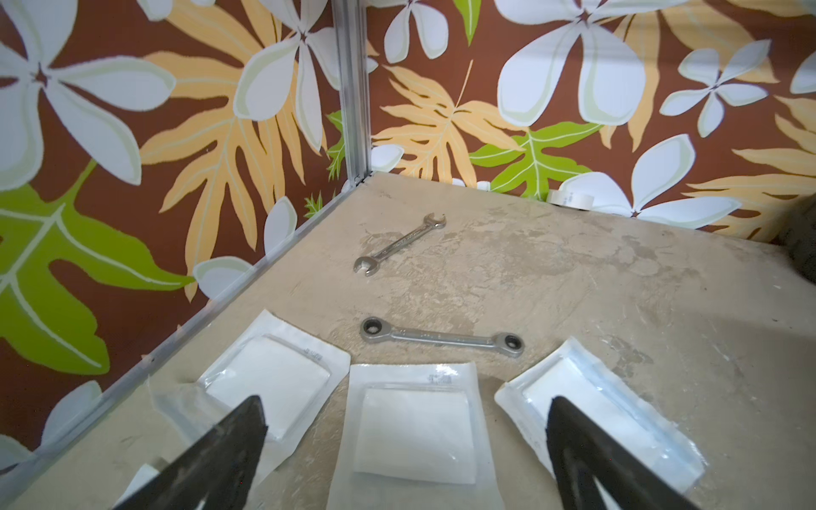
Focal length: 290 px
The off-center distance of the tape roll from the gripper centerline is 0.24 m right.
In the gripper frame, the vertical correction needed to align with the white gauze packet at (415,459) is 0.10 m down.
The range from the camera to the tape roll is 0.42 m.
